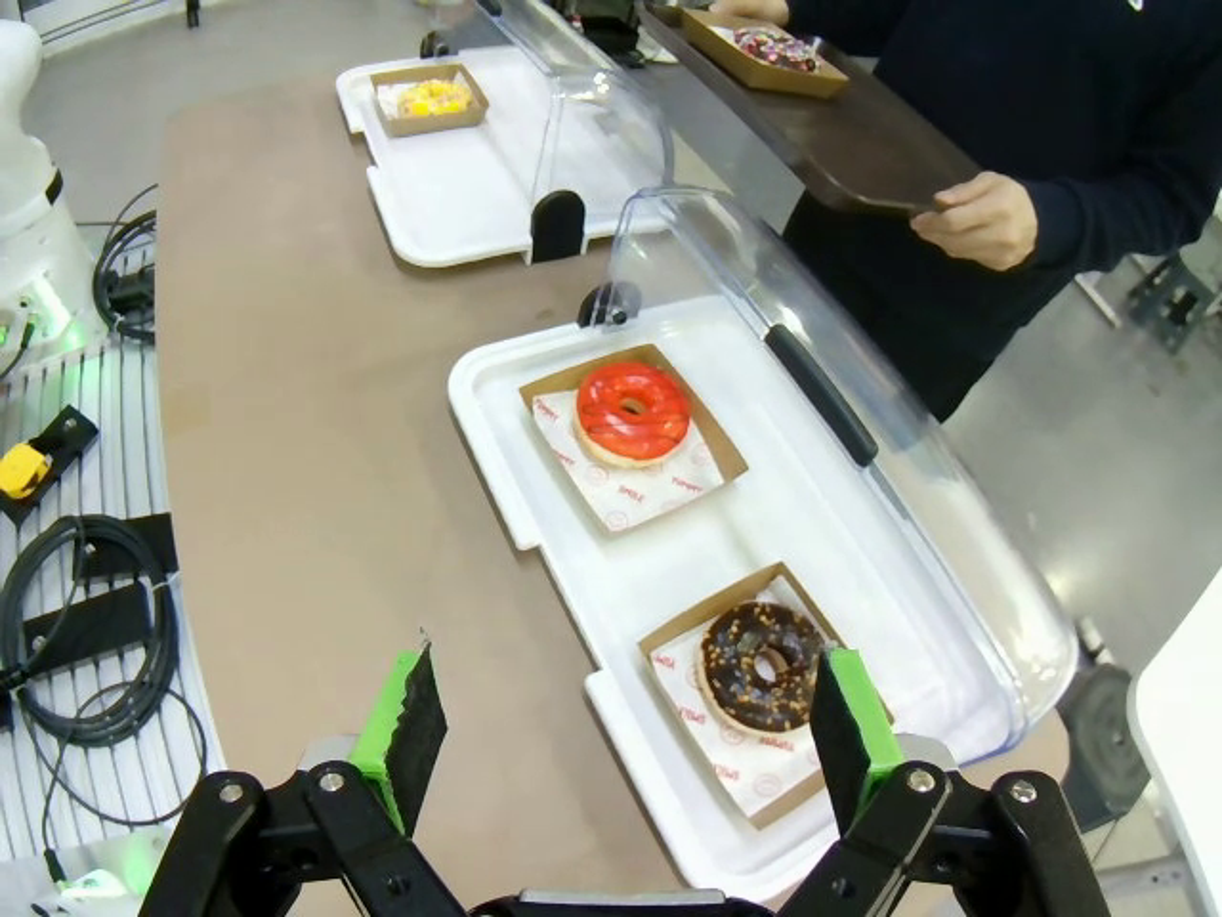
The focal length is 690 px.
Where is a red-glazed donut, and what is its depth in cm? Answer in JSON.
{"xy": [634, 415], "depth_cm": 52.8}
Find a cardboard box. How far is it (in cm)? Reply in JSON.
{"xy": [728, 459], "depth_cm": 53.4}
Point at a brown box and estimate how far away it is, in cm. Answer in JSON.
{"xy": [757, 75], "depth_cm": 57.0}
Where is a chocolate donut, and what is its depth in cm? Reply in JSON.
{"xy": [760, 648], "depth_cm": 44.1}
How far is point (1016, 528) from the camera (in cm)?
177.7
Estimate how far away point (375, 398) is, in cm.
54.1
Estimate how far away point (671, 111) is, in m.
2.618
